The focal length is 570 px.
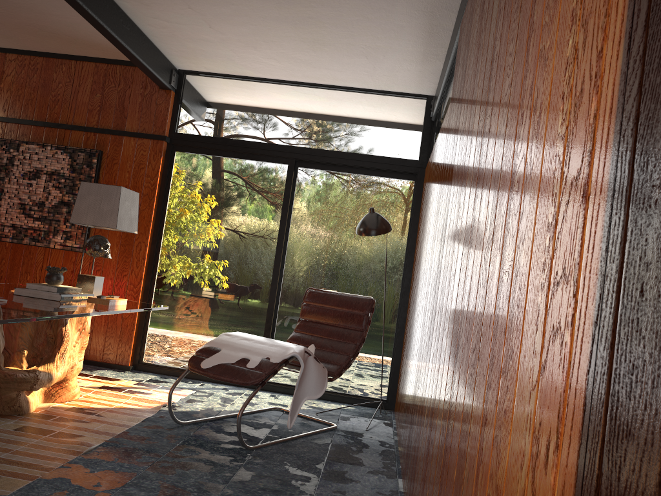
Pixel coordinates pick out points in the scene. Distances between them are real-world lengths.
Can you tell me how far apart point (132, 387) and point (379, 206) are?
7.75 feet

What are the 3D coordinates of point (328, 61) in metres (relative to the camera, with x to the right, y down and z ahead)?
(-0.01, -1.40, 4.29)

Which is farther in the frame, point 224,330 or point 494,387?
point 224,330

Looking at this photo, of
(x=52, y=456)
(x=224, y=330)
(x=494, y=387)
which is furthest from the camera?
(x=224, y=330)

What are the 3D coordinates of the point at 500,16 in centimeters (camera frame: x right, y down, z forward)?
(48, -65, 161)

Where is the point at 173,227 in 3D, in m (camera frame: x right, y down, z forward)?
(-1.33, -0.18, 4.84)

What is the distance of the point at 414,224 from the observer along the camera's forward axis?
4641mm

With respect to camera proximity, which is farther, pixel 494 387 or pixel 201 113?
pixel 201 113

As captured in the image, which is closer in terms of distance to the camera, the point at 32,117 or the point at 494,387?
the point at 494,387

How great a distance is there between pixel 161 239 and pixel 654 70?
4.62m

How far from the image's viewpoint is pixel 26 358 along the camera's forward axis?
326 cm

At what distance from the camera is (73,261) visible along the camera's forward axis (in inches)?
189

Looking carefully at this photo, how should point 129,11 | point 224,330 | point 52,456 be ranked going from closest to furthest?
point 52,456 → point 129,11 → point 224,330

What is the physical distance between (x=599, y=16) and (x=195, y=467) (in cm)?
255

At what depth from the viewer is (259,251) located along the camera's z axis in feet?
15.6

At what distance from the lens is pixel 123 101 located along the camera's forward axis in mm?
4871

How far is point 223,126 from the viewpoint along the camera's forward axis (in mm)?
4863

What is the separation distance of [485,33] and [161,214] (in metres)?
3.55

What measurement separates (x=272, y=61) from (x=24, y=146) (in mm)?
2254

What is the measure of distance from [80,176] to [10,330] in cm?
181

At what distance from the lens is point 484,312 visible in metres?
1.26

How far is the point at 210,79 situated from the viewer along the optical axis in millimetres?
4902

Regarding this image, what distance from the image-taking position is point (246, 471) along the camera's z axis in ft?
8.92
